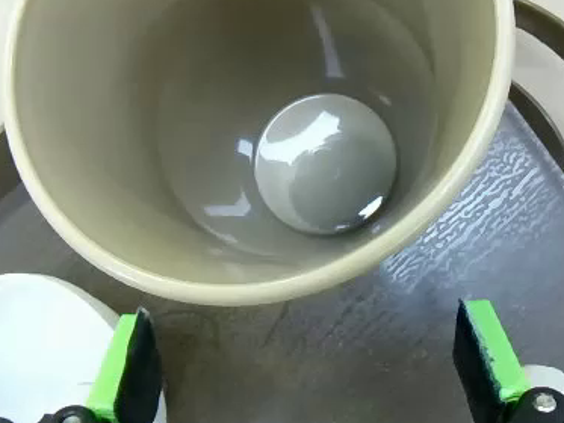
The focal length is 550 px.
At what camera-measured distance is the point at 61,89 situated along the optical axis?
106 mm

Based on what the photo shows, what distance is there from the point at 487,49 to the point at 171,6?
0.275 feet

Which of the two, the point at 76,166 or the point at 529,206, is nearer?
the point at 76,166

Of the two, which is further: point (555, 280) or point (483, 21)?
point (555, 280)

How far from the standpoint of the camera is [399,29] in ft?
0.48

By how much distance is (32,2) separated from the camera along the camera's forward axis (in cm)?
9.4

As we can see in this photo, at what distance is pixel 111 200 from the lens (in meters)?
0.11

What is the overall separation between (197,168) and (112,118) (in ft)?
0.18

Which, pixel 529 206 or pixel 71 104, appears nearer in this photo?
pixel 71 104

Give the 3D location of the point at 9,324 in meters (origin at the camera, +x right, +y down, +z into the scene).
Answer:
(-0.124, 0.052, 0.227)

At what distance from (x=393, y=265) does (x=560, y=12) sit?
0.15 m

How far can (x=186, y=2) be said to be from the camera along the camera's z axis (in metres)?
0.14

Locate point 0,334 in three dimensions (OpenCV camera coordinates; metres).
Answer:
(-0.130, 0.058, 0.228)

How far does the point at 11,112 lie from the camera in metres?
0.09

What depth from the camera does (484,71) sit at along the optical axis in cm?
8.5

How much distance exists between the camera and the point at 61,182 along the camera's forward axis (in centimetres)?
9.7

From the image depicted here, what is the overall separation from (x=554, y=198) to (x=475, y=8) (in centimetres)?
16.5

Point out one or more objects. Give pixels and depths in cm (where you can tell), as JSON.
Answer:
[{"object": "white bowl", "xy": [15, 360], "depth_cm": 23.4}, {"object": "tan cup", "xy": [251, 50]}, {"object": "textured mat", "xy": [507, 231], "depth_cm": 22.9}]
